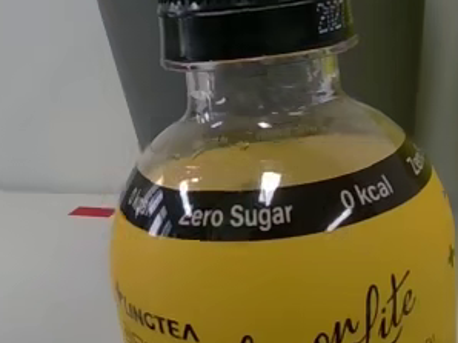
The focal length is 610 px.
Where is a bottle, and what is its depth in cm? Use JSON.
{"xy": [285, 291], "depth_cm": 8.4}
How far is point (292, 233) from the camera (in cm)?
8.4
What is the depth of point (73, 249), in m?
0.480
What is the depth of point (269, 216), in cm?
8.5
